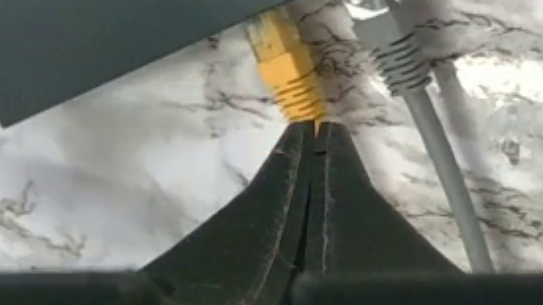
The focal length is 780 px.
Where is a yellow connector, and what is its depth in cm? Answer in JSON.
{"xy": [286, 61], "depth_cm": 20.9}
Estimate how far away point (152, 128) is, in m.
0.27
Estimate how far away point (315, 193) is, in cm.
10.6
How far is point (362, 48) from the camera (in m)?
0.22
